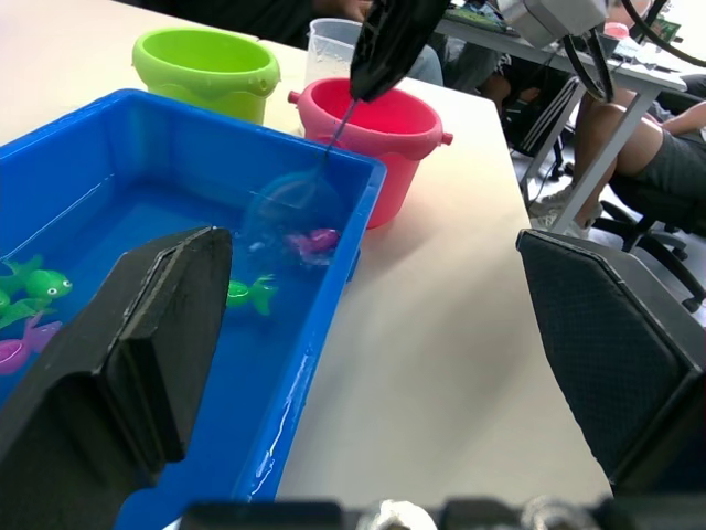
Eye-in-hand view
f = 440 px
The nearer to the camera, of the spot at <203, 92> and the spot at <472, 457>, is the spot at <472, 457>.
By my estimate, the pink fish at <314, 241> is 30.3cm from the camera.
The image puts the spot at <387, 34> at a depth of 24.8cm.
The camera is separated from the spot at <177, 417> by 6.6cm.
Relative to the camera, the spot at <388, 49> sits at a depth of 25.3cm.
